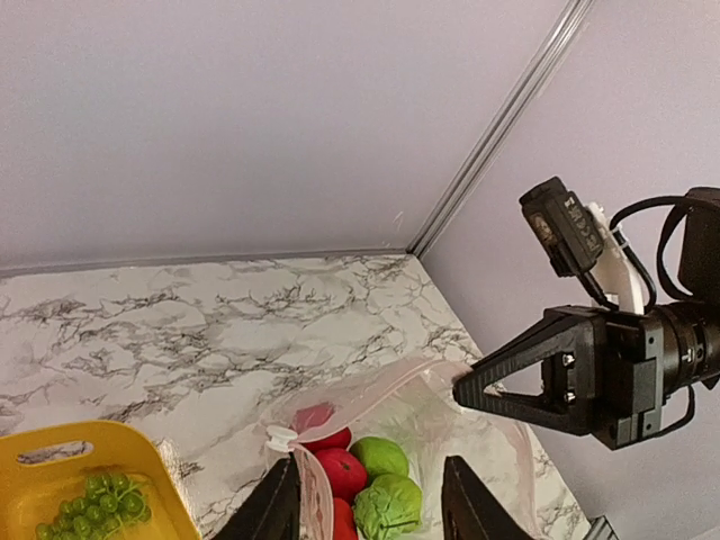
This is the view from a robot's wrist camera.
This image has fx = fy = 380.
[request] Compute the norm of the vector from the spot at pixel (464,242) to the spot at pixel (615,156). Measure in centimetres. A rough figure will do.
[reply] About 37 cm.
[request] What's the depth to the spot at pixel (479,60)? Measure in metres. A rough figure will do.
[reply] About 0.56 m.
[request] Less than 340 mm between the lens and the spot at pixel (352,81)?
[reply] Nope.
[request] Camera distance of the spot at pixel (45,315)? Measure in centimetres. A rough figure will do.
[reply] About 39 cm.
